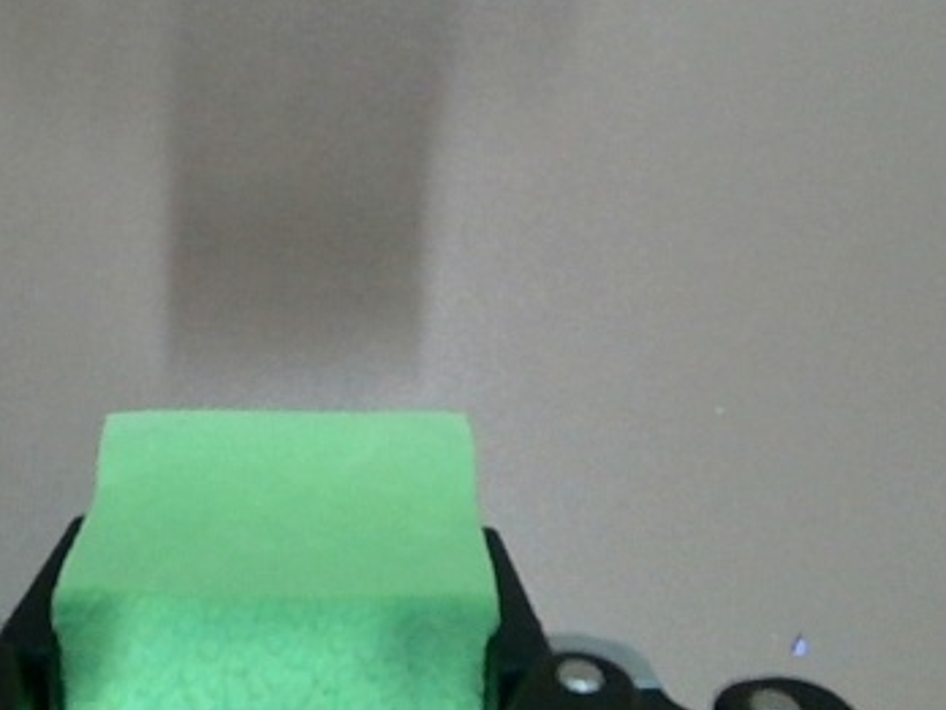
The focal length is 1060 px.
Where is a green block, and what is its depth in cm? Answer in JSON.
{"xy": [275, 594], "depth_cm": 12.9}
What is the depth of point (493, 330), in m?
0.261
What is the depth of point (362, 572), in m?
0.133
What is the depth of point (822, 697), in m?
0.107
